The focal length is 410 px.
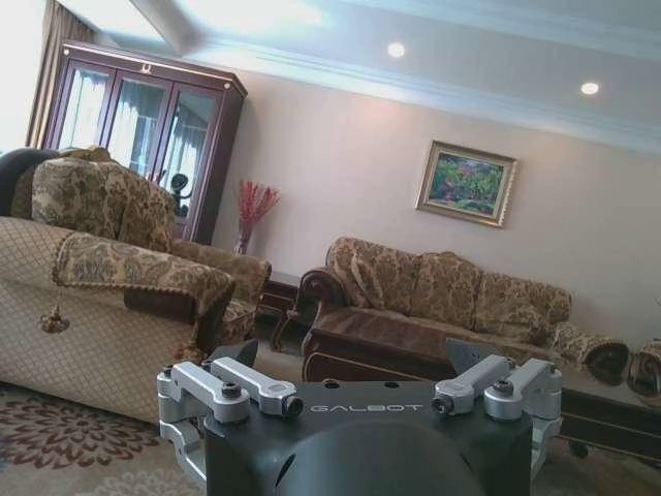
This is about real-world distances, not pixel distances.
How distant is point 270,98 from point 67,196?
262.4 cm

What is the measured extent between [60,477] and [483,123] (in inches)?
149.98

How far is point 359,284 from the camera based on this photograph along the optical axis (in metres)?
2.970

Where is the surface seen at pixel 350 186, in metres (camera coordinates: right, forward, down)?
(0.176, 3.766, -0.618)

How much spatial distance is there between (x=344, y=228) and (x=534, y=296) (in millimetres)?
1712

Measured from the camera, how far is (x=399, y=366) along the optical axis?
5.436 feet

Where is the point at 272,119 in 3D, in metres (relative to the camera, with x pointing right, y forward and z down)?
(-0.559, 3.819, -1.260)

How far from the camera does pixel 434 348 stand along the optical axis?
5.956 feet

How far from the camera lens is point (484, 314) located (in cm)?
330.5

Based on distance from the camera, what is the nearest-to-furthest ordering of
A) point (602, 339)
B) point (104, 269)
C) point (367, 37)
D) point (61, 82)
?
point (104, 269)
point (602, 339)
point (367, 37)
point (61, 82)

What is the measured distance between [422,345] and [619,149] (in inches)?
123.55

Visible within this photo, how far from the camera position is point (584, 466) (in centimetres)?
216.4

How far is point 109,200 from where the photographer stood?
5.832ft

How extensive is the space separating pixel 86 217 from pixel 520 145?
3493 millimetres

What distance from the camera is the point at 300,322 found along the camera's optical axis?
11.129 feet

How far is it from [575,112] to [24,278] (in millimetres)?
4145

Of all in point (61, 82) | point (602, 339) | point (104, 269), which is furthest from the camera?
point (61, 82)

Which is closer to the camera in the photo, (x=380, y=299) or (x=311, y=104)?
(x=380, y=299)

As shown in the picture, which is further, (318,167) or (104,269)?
(318,167)

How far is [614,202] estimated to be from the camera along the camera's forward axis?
3617 millimetres

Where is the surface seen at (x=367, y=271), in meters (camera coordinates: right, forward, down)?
(0.258, 2.961, 0.130)

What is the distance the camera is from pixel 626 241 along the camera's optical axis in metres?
3.604

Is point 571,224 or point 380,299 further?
point 571,224
